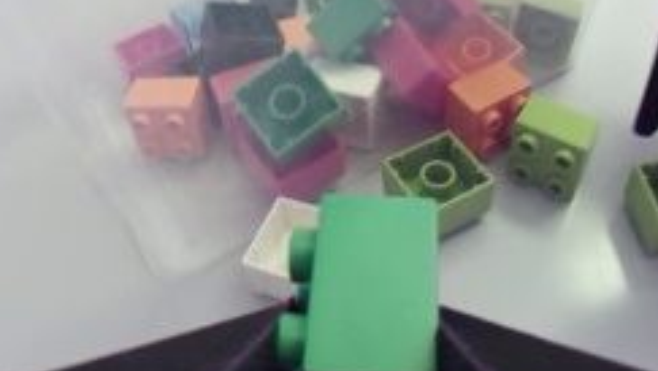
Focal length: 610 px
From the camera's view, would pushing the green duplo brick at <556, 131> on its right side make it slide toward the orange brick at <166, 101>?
yes
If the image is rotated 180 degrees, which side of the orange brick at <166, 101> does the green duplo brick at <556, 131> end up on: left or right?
left
